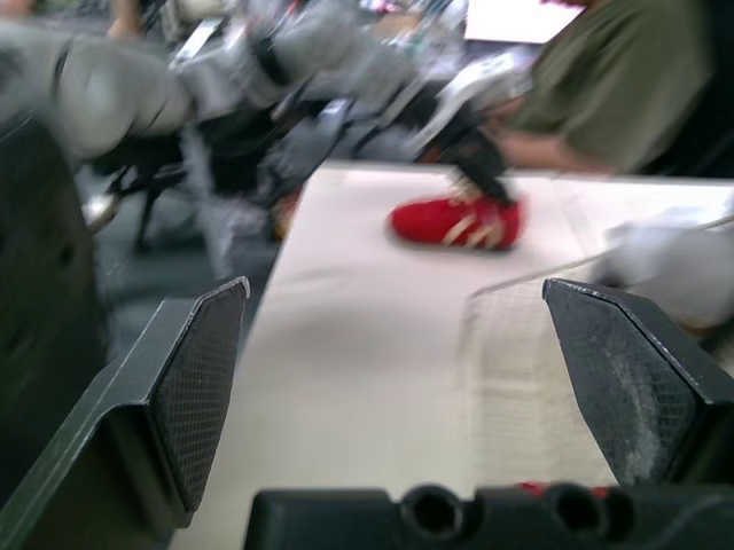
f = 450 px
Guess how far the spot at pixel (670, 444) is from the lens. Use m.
0.064
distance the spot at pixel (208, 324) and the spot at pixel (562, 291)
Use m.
0.074
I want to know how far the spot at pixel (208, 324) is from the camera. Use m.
0.079
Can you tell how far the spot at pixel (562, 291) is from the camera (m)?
0.097
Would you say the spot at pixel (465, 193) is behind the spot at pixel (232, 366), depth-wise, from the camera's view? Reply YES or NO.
YES
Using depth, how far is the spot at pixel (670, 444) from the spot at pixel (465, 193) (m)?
0.453
